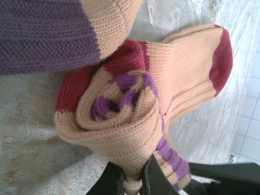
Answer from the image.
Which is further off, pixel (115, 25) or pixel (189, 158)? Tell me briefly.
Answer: Pixel (189, 158) lies farther out.
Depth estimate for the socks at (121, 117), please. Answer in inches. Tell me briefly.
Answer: 2.5 inches from the camera.
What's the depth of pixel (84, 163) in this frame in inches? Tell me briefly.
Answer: I'd estimate 3.8 inches.
